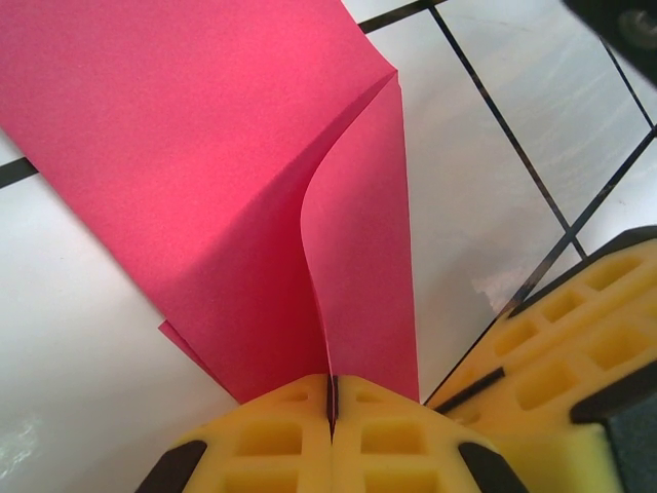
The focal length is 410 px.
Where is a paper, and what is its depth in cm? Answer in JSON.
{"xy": [222, 138], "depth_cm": 9.9}
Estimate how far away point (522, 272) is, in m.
0.136
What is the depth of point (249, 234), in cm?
9.7
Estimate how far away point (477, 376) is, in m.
0.086
